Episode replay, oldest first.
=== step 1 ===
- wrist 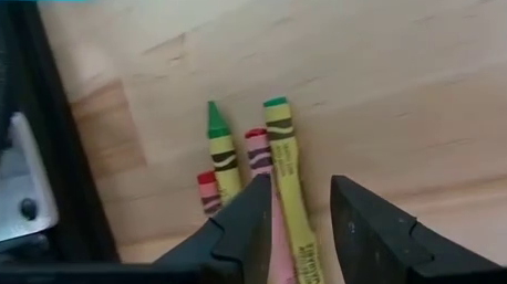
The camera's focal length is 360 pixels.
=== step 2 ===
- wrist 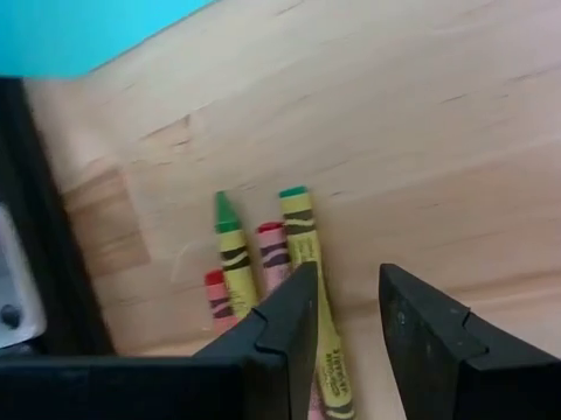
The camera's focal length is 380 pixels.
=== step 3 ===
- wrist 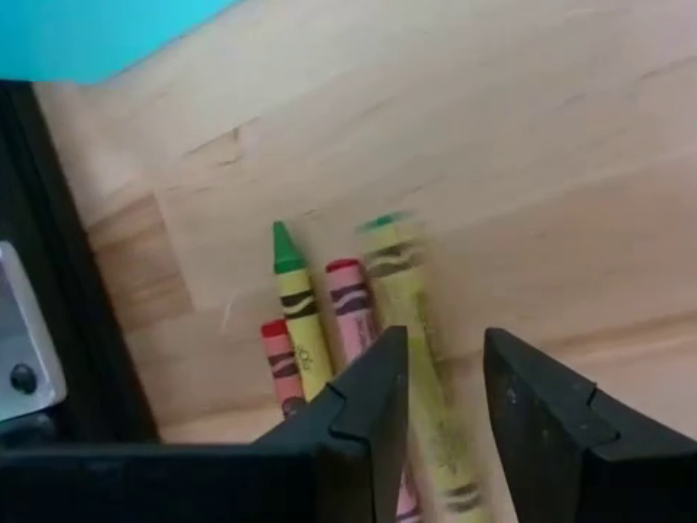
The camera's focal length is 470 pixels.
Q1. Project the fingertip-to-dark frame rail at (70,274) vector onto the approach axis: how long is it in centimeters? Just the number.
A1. 3.6

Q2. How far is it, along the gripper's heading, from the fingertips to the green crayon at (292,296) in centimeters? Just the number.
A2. 1.6

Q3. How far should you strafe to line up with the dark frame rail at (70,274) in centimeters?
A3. left: 11.3

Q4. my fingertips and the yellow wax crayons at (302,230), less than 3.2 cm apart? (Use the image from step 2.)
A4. Yes

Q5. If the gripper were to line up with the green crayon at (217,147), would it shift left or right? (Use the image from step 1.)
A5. left

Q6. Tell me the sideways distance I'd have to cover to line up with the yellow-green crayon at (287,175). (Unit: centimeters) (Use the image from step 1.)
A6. left: 0.4

